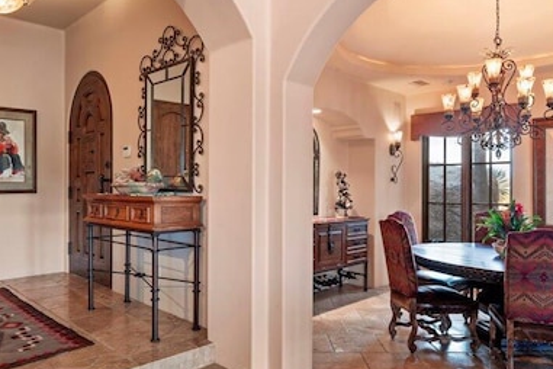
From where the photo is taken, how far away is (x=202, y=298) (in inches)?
130

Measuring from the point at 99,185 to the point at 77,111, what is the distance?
106 cm

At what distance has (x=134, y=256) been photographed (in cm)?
397

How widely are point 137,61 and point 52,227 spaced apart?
248 centimetres

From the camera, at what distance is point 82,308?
3601mm

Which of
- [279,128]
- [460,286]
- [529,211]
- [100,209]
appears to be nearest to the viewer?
[279,128]

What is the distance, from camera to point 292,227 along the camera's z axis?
2596 mm

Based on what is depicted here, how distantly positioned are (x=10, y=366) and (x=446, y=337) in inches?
129

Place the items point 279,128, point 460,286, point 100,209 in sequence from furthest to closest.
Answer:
point 460,286, point 100,209, point 279,128

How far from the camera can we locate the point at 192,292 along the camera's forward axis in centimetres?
340

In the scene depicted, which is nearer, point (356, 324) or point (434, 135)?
point (356, 324)

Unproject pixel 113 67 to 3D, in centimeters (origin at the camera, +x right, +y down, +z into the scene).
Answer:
(-171, -122, 431)

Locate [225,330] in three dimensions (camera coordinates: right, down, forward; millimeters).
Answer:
(-342, 963, 2764)

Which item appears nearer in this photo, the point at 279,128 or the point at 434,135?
the point at 279,128

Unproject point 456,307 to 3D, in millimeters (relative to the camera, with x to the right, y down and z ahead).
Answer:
(1458, 1001, 3513)

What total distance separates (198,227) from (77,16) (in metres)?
3.27

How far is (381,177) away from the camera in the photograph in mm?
6193

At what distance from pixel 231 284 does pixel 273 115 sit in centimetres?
111

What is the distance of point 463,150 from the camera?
630 cm

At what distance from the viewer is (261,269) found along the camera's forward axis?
8.62 feet

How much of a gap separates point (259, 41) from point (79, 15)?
10.6 ft

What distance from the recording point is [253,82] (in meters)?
2.58
